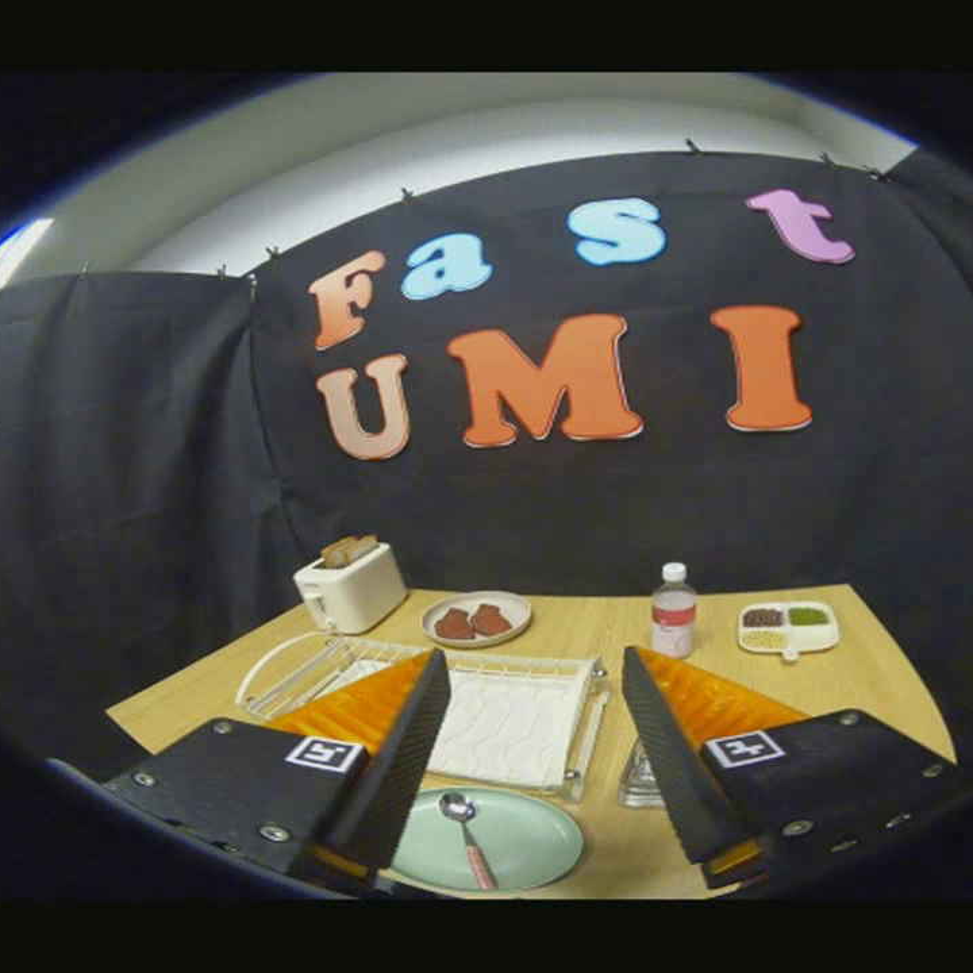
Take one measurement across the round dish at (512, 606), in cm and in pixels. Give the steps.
Physical size ≈ 20.1 cm
Edge pixels: (422, 627), (531, 613)
Size in pixels = √((531 - 422)² + (627 - 613)²) = 110 px
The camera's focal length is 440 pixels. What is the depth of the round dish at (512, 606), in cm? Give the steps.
Distance from the camera = focal length × physical size / size in pixels = 440 × 20.1 / 110 = 80.4 cm
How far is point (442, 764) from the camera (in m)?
0.427
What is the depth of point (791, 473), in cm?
66.4
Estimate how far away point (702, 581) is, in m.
0.775
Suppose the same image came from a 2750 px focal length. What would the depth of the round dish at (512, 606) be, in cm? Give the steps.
Distance from the camera = focal length × physical size / size in pixels = 2750 × 20.1 / 110 = 502.5 cm
